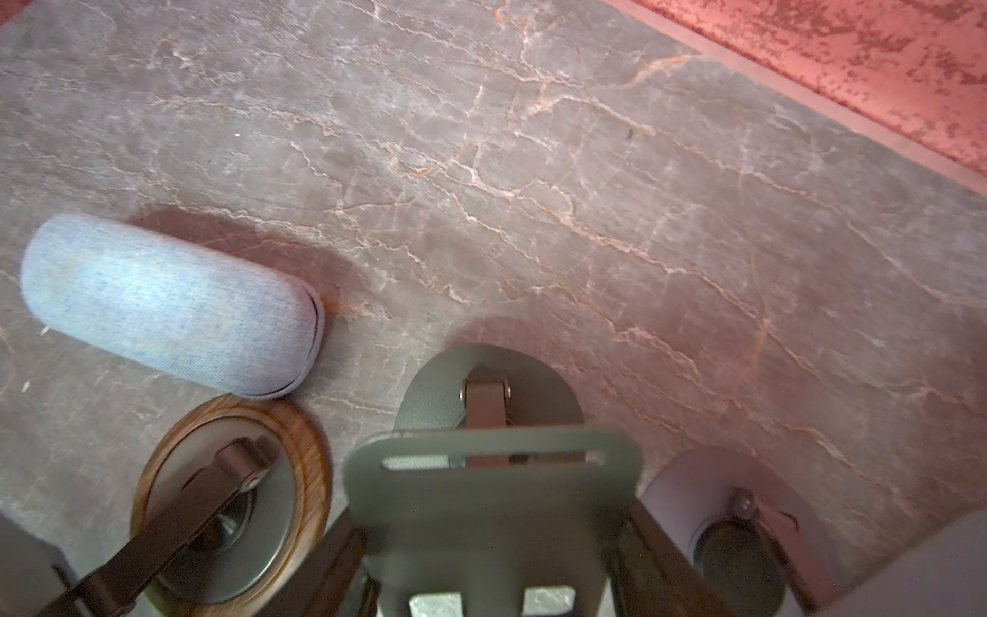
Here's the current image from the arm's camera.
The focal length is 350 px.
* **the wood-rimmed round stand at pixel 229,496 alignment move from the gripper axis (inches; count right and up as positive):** (-4.2, -1.8)
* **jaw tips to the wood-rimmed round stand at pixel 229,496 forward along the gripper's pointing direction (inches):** 1.3
